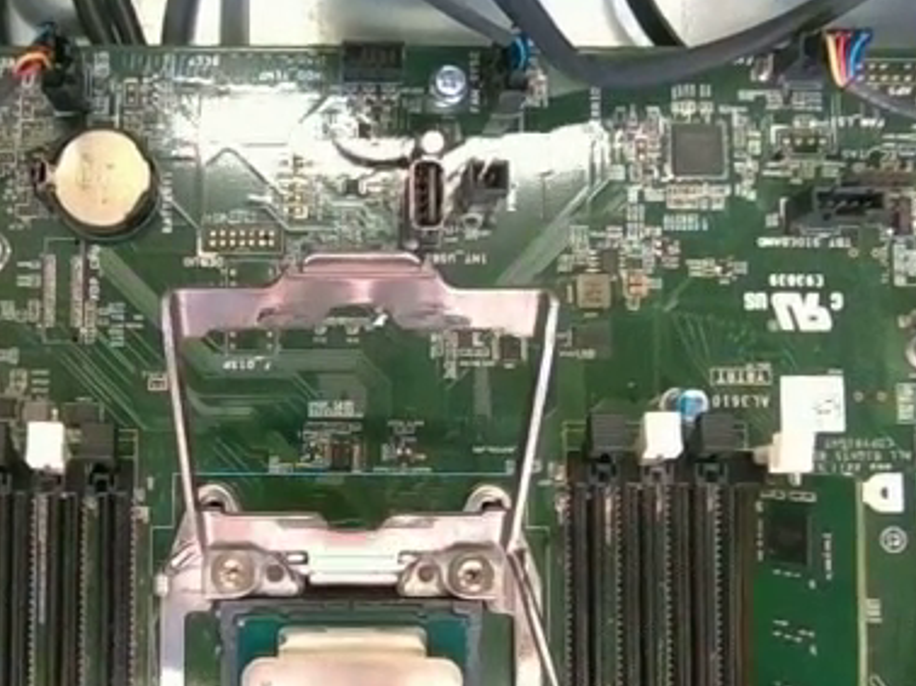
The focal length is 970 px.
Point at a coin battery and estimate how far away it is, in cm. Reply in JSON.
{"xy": [102, 178], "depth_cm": 19.3}
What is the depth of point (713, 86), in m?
0.20
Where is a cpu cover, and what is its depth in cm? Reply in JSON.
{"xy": [275, 306], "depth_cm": 18.7}
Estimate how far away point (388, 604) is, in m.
0.19
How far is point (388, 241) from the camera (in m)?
0.20
